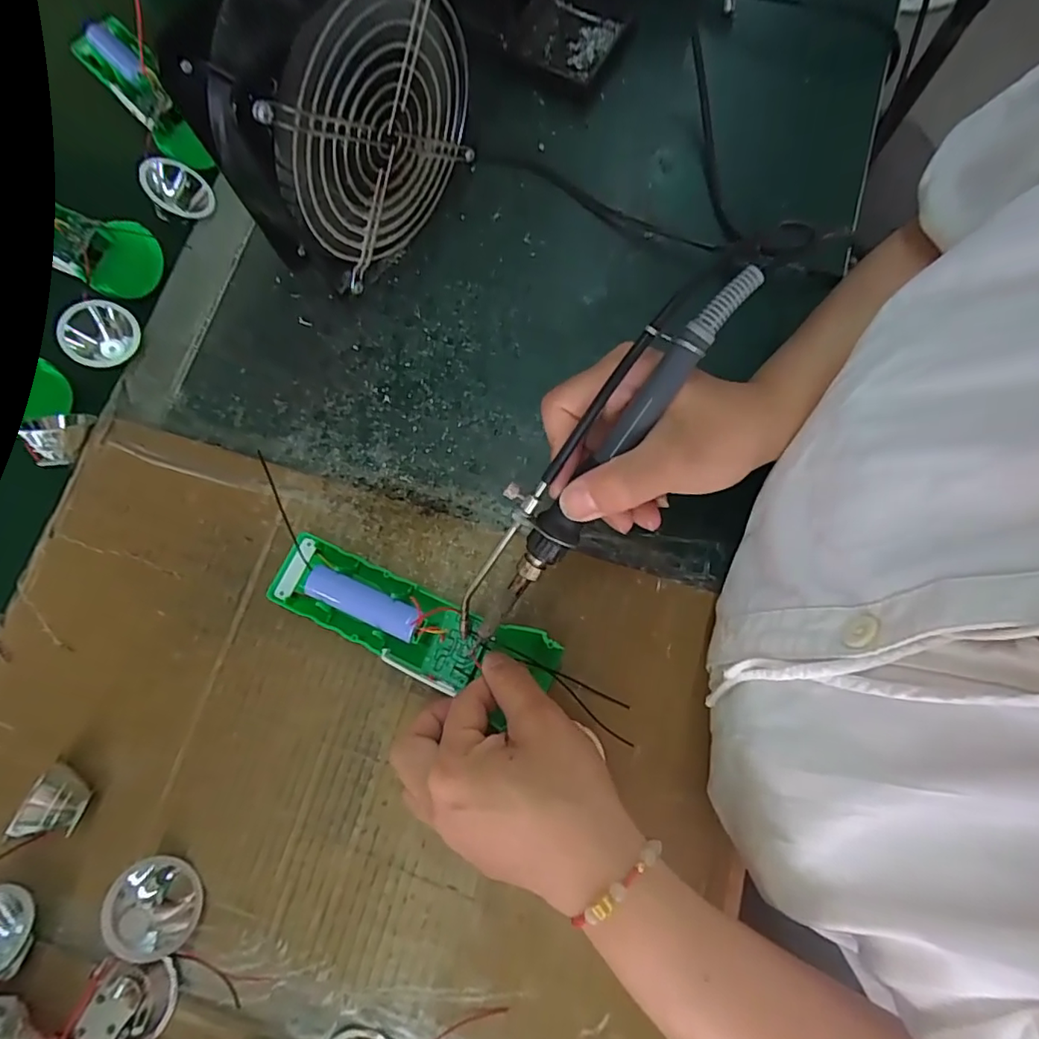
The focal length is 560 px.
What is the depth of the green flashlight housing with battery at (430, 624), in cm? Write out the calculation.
Opposite edges: (277, 572), (551, 685)
Real size across the line of sight ~ 15.5 cm
Size in the image = sqrt((551 - 277)**2 + (685 - 572)**2) = 296 px
Distance = focal length * real size / size in the image = 560 * 15.5 / 296 = 29.3 cm
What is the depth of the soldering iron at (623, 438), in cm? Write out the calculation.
Opposite edges: (761, 268), (472, 646)
Real size across the line of sight ~ 21.3 cm
Size in the image = sqrt((761 - 472)**2 + (646 - 268)**2) = 476 px
Distance = focal length * real size / size in the image = 560 * 21.3 / 476 = 25.1 cm
